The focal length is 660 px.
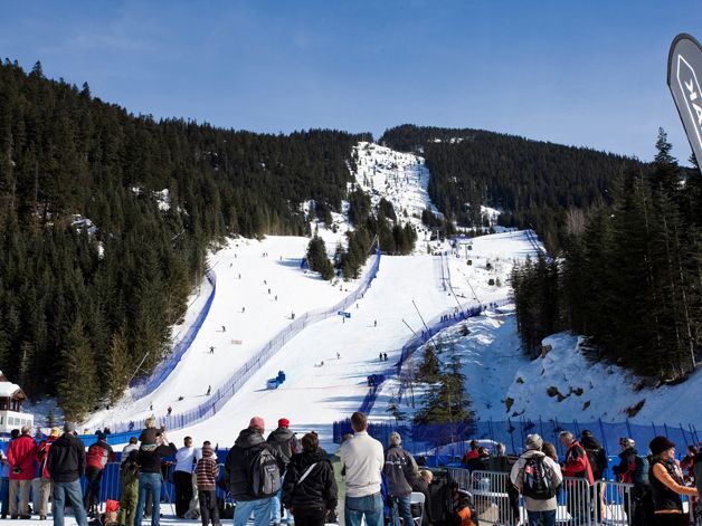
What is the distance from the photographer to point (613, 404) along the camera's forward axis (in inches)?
1089

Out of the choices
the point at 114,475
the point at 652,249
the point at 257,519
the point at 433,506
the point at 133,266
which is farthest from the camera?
the point at 133,266

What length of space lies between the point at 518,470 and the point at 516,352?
3821cm

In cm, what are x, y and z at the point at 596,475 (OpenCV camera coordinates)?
(368, 318, 988)

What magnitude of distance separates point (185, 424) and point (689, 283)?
2442 centimetres

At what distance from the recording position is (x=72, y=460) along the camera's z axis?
8.71 metres

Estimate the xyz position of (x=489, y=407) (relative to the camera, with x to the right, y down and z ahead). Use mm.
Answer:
(7422, 7753, 35469)

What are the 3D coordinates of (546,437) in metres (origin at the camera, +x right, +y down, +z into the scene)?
(7.66, 6.84, 25.89)

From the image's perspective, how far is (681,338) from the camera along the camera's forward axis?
25406 mm

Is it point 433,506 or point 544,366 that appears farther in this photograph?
point 544,366

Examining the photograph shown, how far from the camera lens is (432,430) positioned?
87.1 feet

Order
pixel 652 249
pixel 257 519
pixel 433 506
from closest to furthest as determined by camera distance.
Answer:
pixel 257 519, pixel 433 506, pixel 652 249

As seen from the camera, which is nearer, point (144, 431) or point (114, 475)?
point (144, 431)

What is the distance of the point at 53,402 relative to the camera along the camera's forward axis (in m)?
49.8

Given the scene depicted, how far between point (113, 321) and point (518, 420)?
37207mm

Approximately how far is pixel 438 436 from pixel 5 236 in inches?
2566

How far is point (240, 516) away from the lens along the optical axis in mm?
6746

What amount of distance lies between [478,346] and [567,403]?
15.0m

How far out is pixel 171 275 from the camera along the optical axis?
61594mm

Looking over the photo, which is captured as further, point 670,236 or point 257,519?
point 670,236

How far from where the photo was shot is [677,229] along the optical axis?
26.9 metres

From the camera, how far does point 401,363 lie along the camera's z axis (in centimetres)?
4053

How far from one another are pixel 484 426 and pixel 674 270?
10.2 metres
